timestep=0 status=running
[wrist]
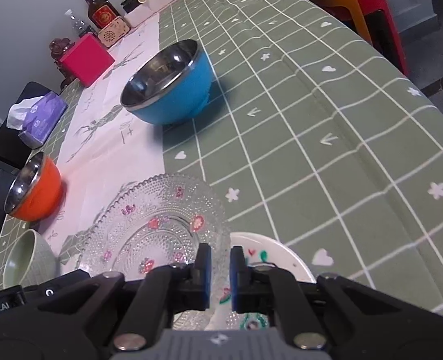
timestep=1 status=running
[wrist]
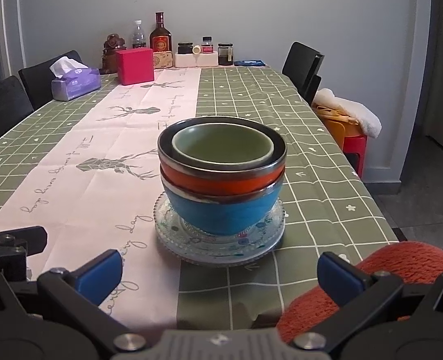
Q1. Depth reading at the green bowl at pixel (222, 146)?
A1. Around 0.326 m

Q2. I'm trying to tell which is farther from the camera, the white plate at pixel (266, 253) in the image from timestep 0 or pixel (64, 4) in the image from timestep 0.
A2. Pixel (64, 4) in the image from timestep 0

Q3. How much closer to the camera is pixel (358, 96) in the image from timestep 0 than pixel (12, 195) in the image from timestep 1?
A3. 0.152 m

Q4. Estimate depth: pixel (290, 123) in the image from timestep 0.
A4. Around 0.293 m

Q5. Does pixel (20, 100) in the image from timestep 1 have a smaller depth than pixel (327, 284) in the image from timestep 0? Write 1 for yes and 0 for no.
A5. 0

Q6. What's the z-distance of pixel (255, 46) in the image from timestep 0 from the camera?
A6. Around 0.417 m

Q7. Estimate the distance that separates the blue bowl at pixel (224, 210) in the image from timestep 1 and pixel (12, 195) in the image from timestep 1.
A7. Around 0.373 m

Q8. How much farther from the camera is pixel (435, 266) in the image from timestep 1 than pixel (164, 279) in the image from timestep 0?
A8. 0.083 m

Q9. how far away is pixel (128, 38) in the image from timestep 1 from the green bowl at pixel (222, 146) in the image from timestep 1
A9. Around 1.219 m

